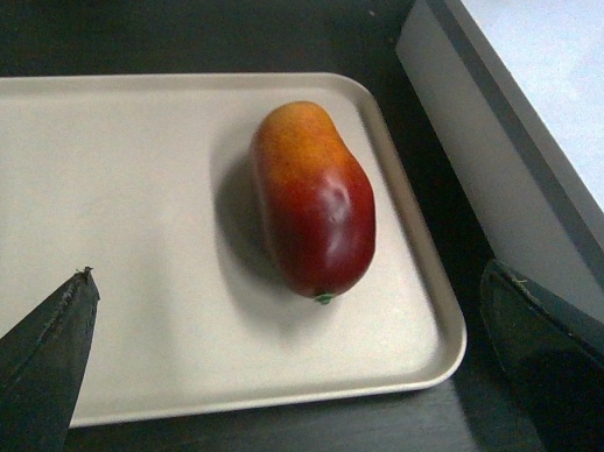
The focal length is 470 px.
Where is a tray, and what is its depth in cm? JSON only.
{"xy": [35, 188], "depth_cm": 27.8}
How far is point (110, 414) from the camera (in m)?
0.206
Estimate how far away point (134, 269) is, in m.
0.251
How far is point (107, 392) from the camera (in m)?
0.214
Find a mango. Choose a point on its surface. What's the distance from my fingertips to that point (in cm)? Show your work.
Where the fingertips would meet: at (285, 289), depth: about 10.0 cm
Mango: at (311, 199), depth: about 22.1 cm
Forward = object depth - fingertip depth = 22.1 - 10.0 = 12.1 cm
Right of the fingertips: about 2.3 cm
Down from the fingertips: about -1.5 cm
Total distance = sqrt(forward^2 + right^2 + down^2) = sqrt(12.1^2 + 2.3^2 + (-1.5)^2) = 12.4 cm
